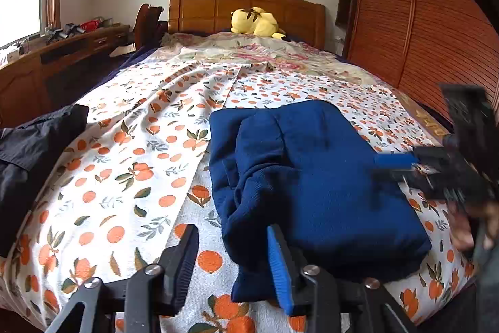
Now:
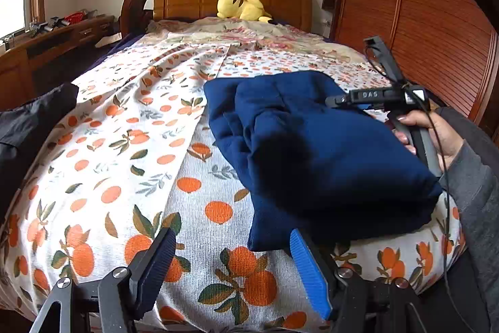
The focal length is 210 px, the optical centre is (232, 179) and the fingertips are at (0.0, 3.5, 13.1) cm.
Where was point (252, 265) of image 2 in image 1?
[234, 310]
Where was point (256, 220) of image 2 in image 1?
[239, 277]
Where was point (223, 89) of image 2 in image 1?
[227, 125]
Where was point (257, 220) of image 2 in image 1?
[240, 277]
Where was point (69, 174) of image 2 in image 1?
[77, 205]
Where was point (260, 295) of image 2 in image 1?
out of view
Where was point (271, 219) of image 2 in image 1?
[254, 275]
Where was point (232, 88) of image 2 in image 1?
[236, 124]
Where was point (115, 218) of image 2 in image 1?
[119, 259]
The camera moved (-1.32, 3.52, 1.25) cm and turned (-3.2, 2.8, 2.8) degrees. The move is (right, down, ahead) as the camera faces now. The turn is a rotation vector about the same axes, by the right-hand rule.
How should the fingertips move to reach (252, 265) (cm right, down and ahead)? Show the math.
Same point in image 1: (234, 310)
Lens distortion: too large to triangulate
Estimated depth ≈ 13.1 cm
Right of the camera ≈ 1.3 cm
Down from the camera ≈ 5.7 cm
Offset = (right, down, depth) - fingertips = (1.3, 5.7, 13.1) - (0.0, 3.5, 13.1) = (1.3, 2.2, 0.0) cm
Between the fingers? no
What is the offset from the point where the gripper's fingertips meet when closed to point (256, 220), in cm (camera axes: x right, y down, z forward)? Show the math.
Same point in image 1: (239, 277)
Lens distortion: too large to triangulate
Estimated depth ≈ 13.2 cm
Right of the camera = (x - centre x) * depth / focal length = (256 - 232) * 13.2 / 210 = 1.5 cm
Down from the camera = (y - centre y) * depth / focal length = (220 - 179) * 13.2 / 210 = 2.6 cm
Offset = (right, down, depth) - fingertips = (1.5, 2.6, 13.2) - (0.0, 3.5, 13.1) = (1.5, -0.9, 0.1) cm
Between the fingers? yes
